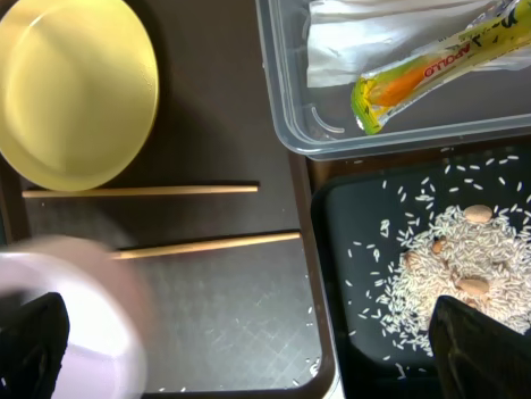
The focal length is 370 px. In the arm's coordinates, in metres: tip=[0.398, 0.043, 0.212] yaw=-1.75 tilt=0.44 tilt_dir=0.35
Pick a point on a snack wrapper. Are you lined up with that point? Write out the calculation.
Snack wrapper: at (525, 18)
Going straight down, the gripper lands at: (305, 222)
Gap right in the picture ≈ 0.137 m
Gap up in the picture ≈ 0.137 m
Picture right, in the arm's axes = (cos(yaw), sin(yaw)) = (cos(-1.75), sin(-1.75)) = (-0.178, -0.984)
Picture up, in the arm's axes = (-sin(yaw), cos(yaw)) = (0.984, -0.178)
Move = gap right * picture right + gap up * picture up = 0.137 * (-0.178, -0.984) + 0.137 * (0.984, -0.178) = (0.110, -0.159) m
Goal = tip + move = (0.398, 0.043) + (0.110, -0.159) = (0.508, -0.116) m
Length of the move = sqrt(0.110^2 + (-0.159)^2) = 0.193 m
Lined up (within 0.02 m)? 0.193 >= 0.02, so no
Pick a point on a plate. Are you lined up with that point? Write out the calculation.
Plate: at (72, 75)
Going straight down, the gripper lands at: (305, 222)
Gap right in the picture ≈ -0.217 m
Gap up in the picture ≈ 0.129 m
Picture right, in the arm's axes = (cos(yaw), sin(yaw)) = (cos(-1.75), sin(-1.75)) = (-0.178, -0.984)
Picture up, in the arm's axes = (-sin(yaw), cos(yaw)) = (0.984, -0.178)
Move = gap right * picture right + gap up * picture up = -0.217 * (-0.178, -0.984) + 0.129 * (0.984, -0.178) = (0.166, 0.191) m
Goal = tip + move = (0.398, 0.043) + (0.166, 0.191) = (0.564, 0.234) m
Length of the move = sqrt(0.166^2 + 0.191^2) = 0.253 m
Lined up (within 0.02 m)? 0.253 >= 0.02, so no
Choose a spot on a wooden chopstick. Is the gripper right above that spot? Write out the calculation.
Wooden chopstick: at (226, 243)
Going straight down, the gripper lands at: (305, 222)
Gap right in the picture ≈ -0.067 m
Gap up in the picture ≈ -0.021 m
Picture right, in the arm's axes = (cos(yaw), sin(yaw)) = (cos(-1.75), sin(-1.75)) = (-0.178, -0.984)
Picture up, in the arm's axes = (-sin(yaw), cos(yaw)) = (0.984, -0.178)
Move = gap right * picture right + gap up * picture up = -0.067 * (-0.178, -0.984) + (-0.021) * (0.984, -0.178) = (-0.009, 0.070) m
Goal = tip + move = (0.398, 0.043) + (-0.009, 0.070) = (0.389, 0.113) m
Length of the move = sqrt((-0.009)^2 + 0.070^2) = 0.071 m
Lined up (within 0.02 m)? 0.071 >= 0.02, so no
